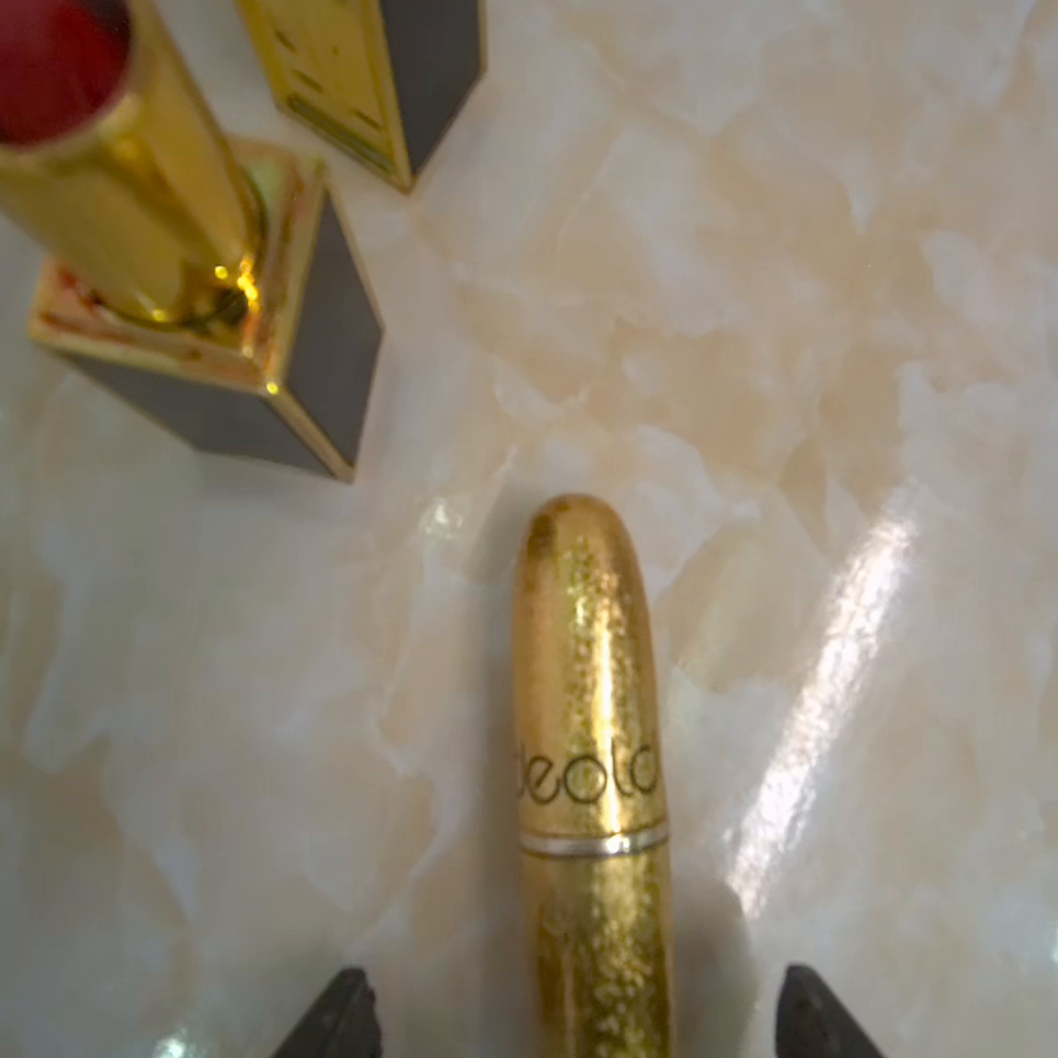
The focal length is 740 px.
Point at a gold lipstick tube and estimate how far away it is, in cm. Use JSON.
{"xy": [593, 816], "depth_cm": 8.5}
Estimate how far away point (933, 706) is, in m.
0.114
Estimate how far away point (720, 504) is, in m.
0.112
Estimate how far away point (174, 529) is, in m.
0.102
